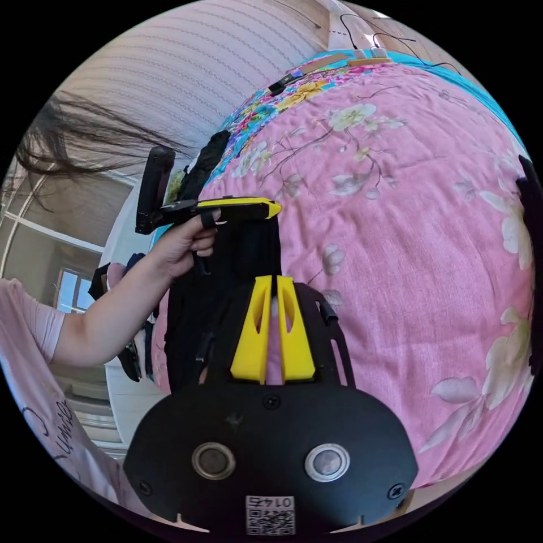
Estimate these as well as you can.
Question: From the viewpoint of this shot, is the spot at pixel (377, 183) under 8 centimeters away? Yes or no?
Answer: No

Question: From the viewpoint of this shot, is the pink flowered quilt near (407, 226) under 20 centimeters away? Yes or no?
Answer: Yes

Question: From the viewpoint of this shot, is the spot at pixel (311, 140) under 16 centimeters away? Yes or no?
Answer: No

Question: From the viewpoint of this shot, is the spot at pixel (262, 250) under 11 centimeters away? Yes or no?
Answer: No

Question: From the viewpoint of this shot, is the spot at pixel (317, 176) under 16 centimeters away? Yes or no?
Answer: No

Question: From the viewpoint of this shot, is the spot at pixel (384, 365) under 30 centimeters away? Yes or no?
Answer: Yes

